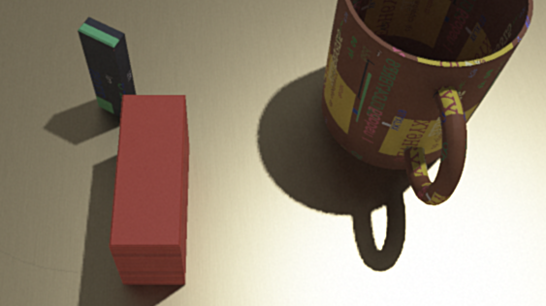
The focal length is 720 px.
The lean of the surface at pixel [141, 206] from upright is 90°.
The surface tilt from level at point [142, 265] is 90°.
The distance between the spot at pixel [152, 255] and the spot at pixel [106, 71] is 3.8 inches.
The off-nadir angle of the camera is 27°.
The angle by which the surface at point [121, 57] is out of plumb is 0°.
